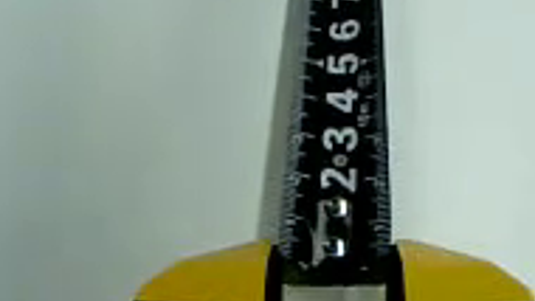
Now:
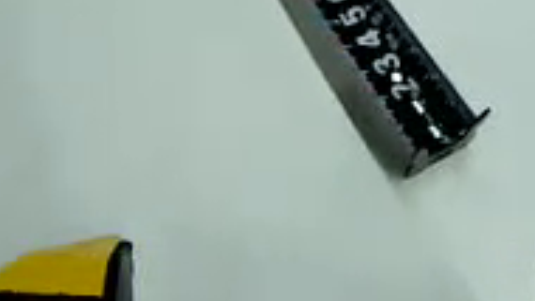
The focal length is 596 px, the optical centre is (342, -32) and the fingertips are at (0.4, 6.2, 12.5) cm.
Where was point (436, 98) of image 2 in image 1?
[365, 210]
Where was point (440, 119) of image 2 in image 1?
[355, 236]
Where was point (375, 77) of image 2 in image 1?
[314, 148]
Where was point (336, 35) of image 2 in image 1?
[306, 79]
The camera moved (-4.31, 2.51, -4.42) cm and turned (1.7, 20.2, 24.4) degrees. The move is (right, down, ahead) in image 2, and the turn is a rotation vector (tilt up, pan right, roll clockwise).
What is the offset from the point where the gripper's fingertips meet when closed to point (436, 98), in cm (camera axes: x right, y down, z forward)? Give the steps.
Match in image 1: (365, 210)
Lens distortion: large, but it has little effect on this depth
Corrected for the turn = (365, 210) rotated by (-1.7, -20.2, -24.4) degrees = (262, 248)
Parallax in x = 262 − 436 = -174 px
Pixels from centre = 262 − 342 = -80 px
Depth = (focal length × move right − pixels from centre × move ahead) ÷ parallax = (596 × (-4.31) − (-80) × (-4.42)) ÷ (-174) = (-2568.76 − 353.6) ÷ (-174) = -2922.36 ÷ (-174) = 16.8 cm
Right of the camera = (x − centre x) × depth ÷ focal length = (436 − 342) × 16.8 ÷ 596 = 2.6 cm
Down from the camera = (y − centre y) × depth ÷ focal length = (98 − (-32)) × 16.8 ÷ 596 = 3.7 cm
From the fingertips = (right, down, depth) − fingertips = (2.6, 3.7, 16.8) − (0.4, 6.2, 12.5) = (2.2, -2.5, 4.3) cm
Between the fingers? no
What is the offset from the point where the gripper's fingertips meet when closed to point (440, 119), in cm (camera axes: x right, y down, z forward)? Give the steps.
Match in image 1: (355, 236)
Lens distortion: large, but it has little effect on this depth
Corrected for the turn = (355, 236) rotated by (-1.7, -20.2, -24.4) degrees = (264, 278)
Parallax in x = 264 − 440 = -176 px
Pixels from centre = 264 − 342 = -78 px
Depth = (focal length × move right − pixels from centre × move ahead) ÷ parallax = (596 × (-4.31) − (-78) × (-4.42)) ÷ (-176) = (-2568.76 − 344.76) ÷ (-176) = -2913.52 ÷ (-176) = 16.6 cm
Right of the camera = (x − centre x) × depth ÷ focal length = (440 − 342) × 16.6 ÷ 596 = 2.7 cm
Down from the camera = (y − centre y) × depth ÷ focal length = (119 − (-32)) × 16.6 ÷ 596 = 4.2 cm
From the fingertips = (right, down, depth) − fingertips = (2.7, 4.2, 16.6) − (0.4, 6.2, 12.5) = (2.3, -2.0, 4.1) cm
Between the fingers? no
